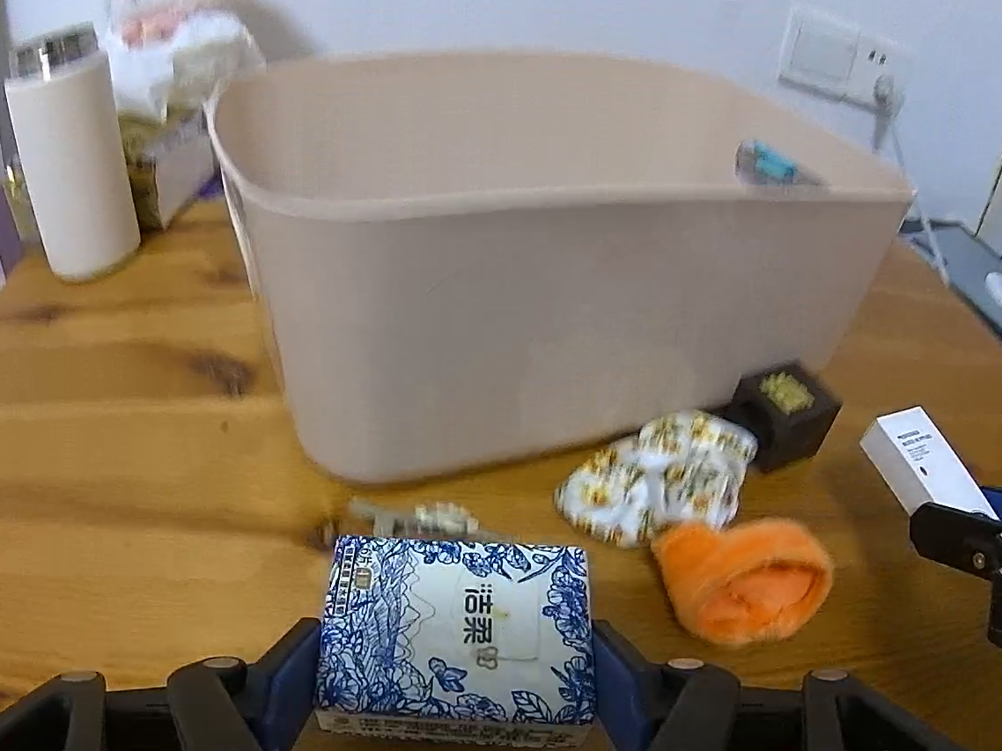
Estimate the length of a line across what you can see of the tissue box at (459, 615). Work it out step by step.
Real span: about 4.5 cm
Edges: (453, 740), (464, 541)
Apparent span = sqrt((464 - 453)^2 + (740 - 541)^2) = 199 px
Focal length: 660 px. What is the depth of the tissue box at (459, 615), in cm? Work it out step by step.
Depth = focal length * real span / apparent span = 660 * 4.5 / 199 = 14.9 cm
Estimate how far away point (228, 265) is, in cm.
36.2
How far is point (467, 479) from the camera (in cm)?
25.4
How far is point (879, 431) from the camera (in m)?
0.199
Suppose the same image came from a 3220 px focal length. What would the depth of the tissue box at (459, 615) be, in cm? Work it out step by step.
Depth = focal length * real span / apparent span = 3220 * 4.5 / 199 = 72.8 cm
